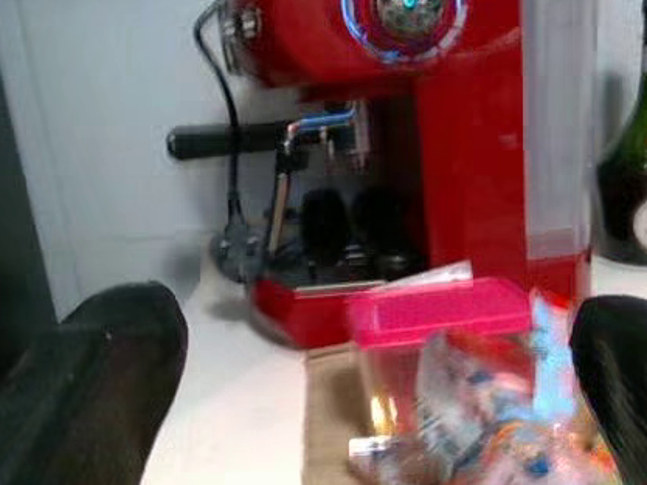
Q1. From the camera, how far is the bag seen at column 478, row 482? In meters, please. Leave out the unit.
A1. 0.156

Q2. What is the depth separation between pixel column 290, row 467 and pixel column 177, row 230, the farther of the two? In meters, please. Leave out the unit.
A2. 0.347

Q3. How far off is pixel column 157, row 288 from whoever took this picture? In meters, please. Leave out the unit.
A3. 0.093

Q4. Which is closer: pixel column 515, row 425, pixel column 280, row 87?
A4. pixel column 515, row 425

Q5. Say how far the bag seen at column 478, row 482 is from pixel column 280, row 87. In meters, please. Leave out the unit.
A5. 0.333

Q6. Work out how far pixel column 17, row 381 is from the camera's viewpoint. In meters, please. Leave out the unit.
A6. 0.066

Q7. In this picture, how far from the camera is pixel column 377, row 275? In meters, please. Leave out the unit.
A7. 0.455

